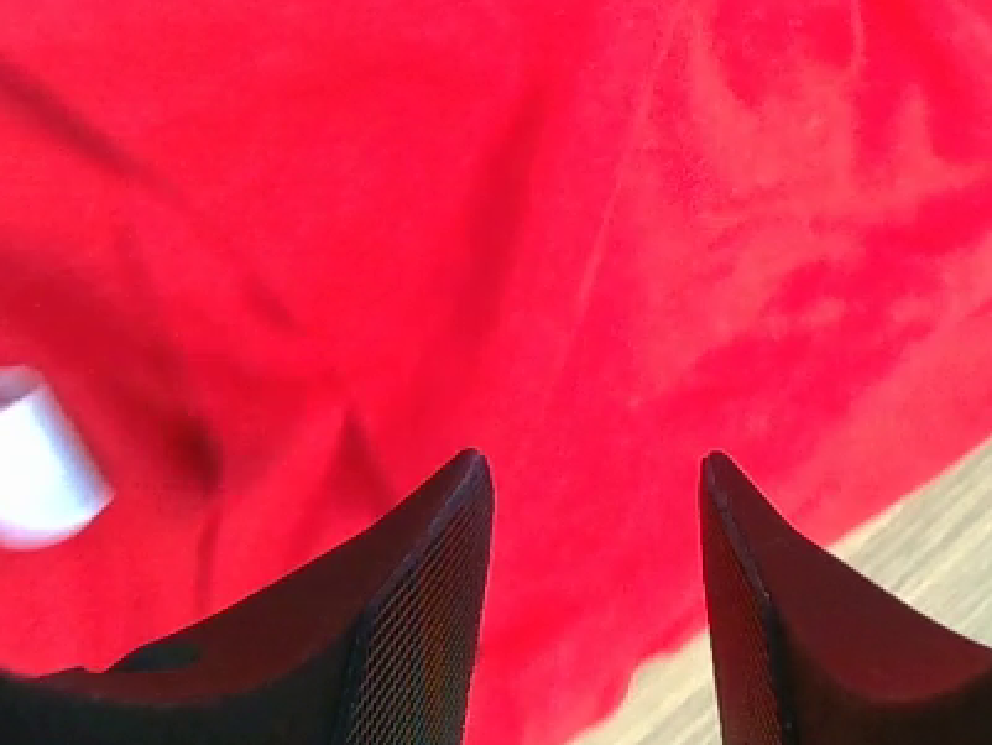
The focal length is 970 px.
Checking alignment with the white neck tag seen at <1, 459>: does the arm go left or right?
Left.
